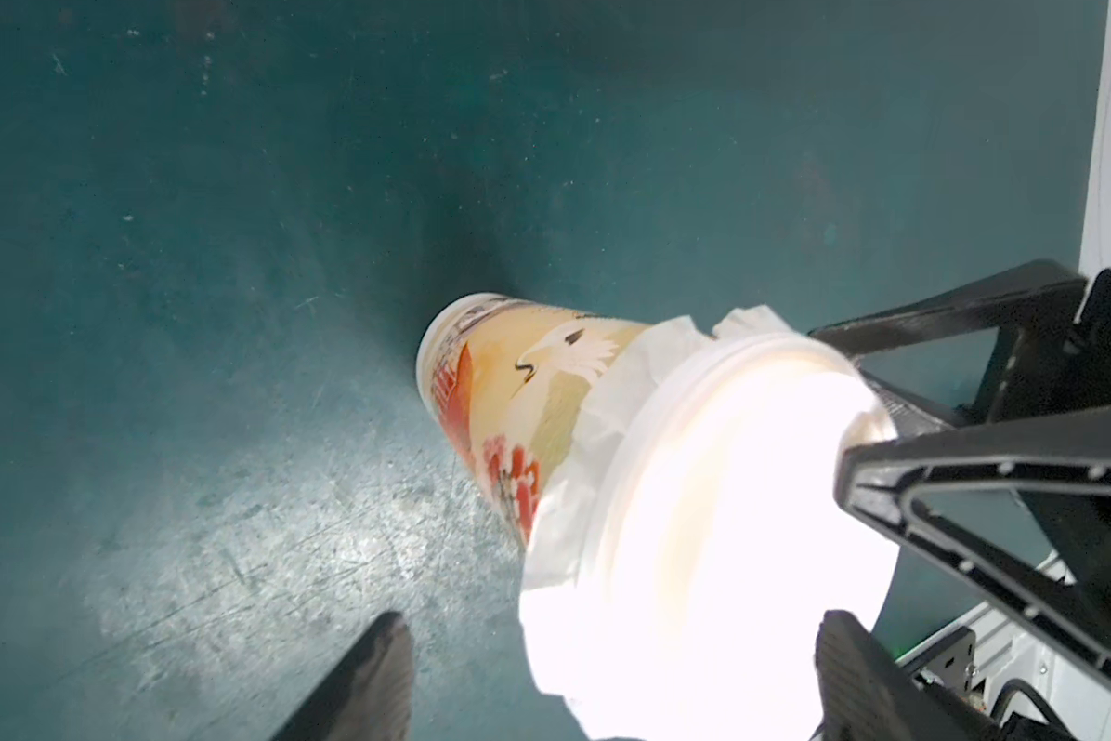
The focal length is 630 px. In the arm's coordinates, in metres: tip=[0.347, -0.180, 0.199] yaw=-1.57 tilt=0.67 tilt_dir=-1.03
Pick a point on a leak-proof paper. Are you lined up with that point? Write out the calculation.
Leak-proof paper: pixel (564, 526)
Spot straight below the gripper: (525, 564)
Gap right in the image ≈ 0.008 m
Gap up in the image ≈ 0.006 m
Image right, in the arm's axes = (cos(yaw), sin(yaw)) = (cos(-1.57), sin(-1.57)) = (0.001, -1.000)
Image up, in the arm's axes = (-sin(yaw), cos(yaw)) = (1.000, 0.001)
Move = gap right * image right + gap up * image up = 0.008 * (0.001, -1.000) + 0.006 * (1.000, 0.001) = (0.006, -0.008) m
Target = tip + move = (0.347, -0.180) + (0.006, -0.008) = (0.353, -0.188) m
Distance to move = sqrt(0.006^2 + (-0.008)^2) = 0.010 m
Lined up (within 0.02 m)? 0.010 < 0.02, so yes
